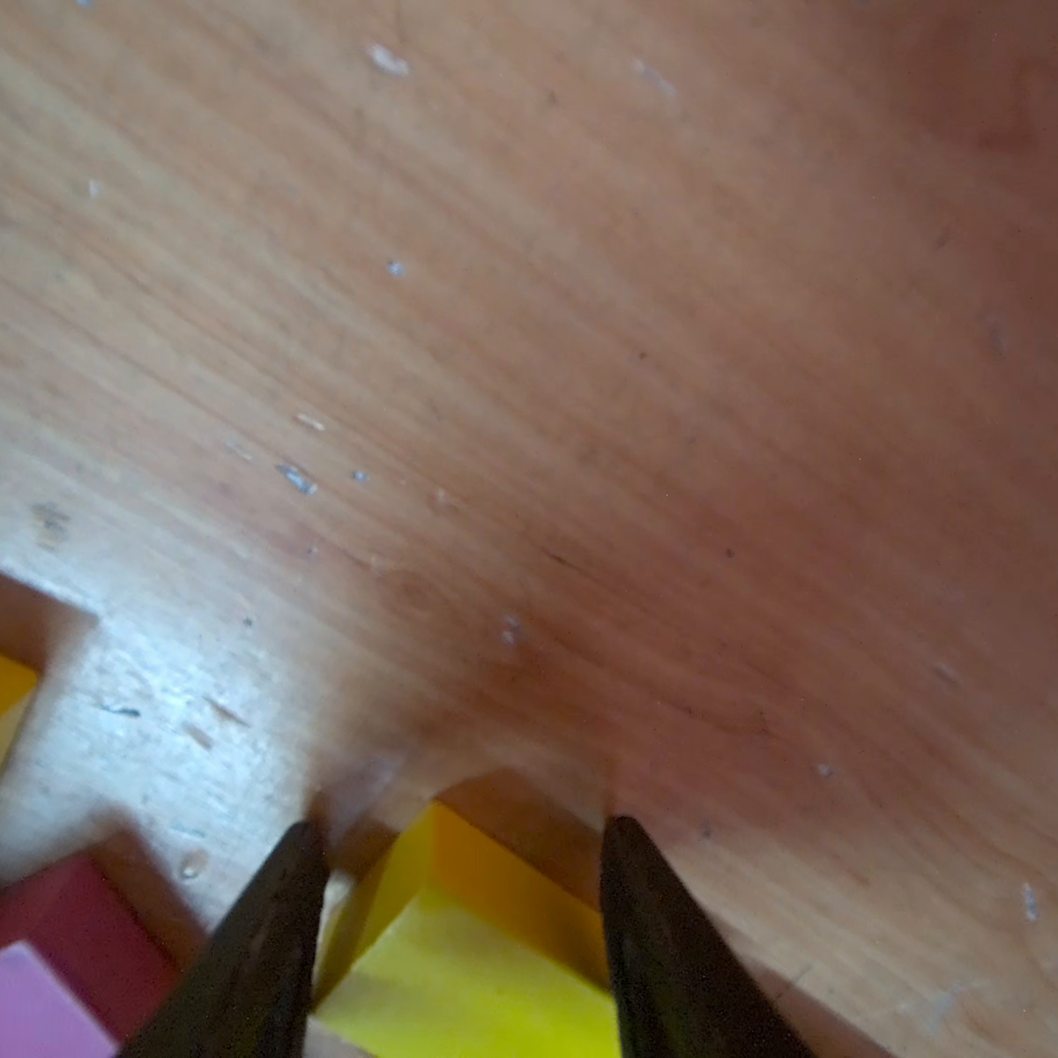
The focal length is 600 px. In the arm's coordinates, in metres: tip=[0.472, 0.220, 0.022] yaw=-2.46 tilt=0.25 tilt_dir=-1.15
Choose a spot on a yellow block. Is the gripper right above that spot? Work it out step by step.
Yellow block: pixel (463, 953)
Spot straight below the gripper: (472, 859)
Offset right in the picture ≈ -0.002 m
Offset up in the picture ≈ -0.004 m
Picture right, in the arm's axes = (cos(yaw), sin(yaw)) = (cos(-2.46), sin(-2.46)) = (-0.777, -0.630)
Picture up, in the arm's axes = (-sin(yaw), cos(yaw)) = (0.630, -0.777)
Move = offset right * picture right + offset up * picture up = -0.002 * (-0.777, -0.630) + (-0.004) * (0.630, -0.777) = (-0.001, 0.004) m
Target = tip + move = (0.472, 0.220) + (-0.001, 0.004) = (0.471, 0.224) m
Length of the move = sqrt((-0.001)^2 + 0.004^2) = 0.004 m
Lined up (within 0.02 m)? 0.004 < 0.02, so yes
